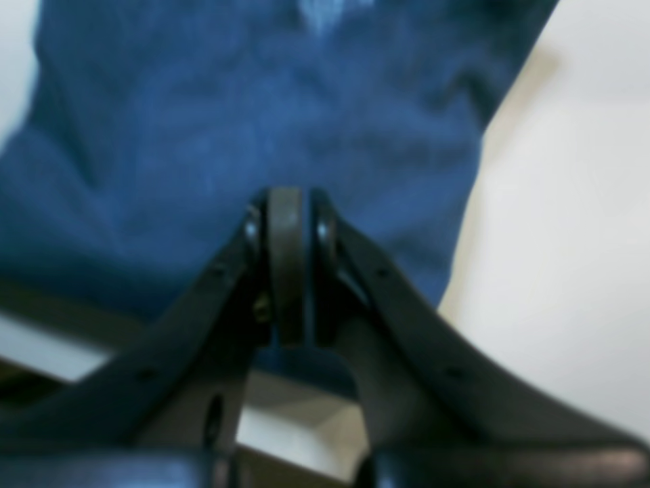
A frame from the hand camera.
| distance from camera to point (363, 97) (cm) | 17.9 |
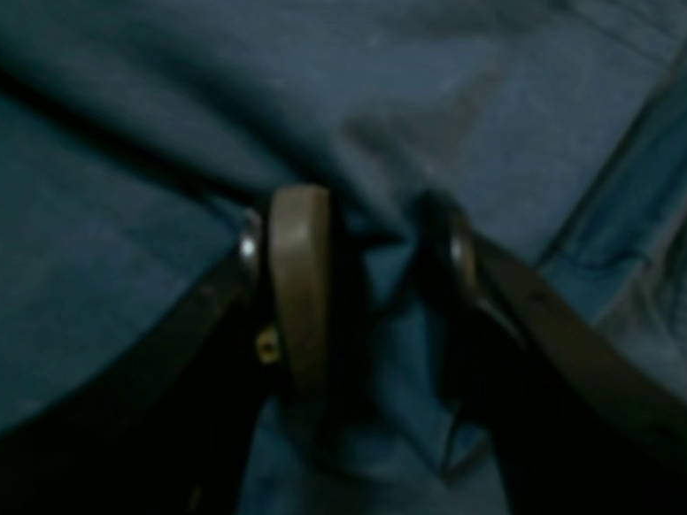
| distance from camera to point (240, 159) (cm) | 10.5 |
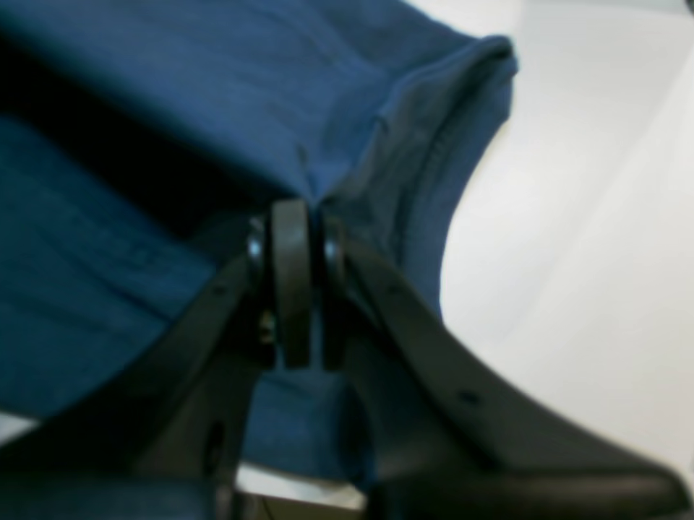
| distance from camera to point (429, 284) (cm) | 18.2 |
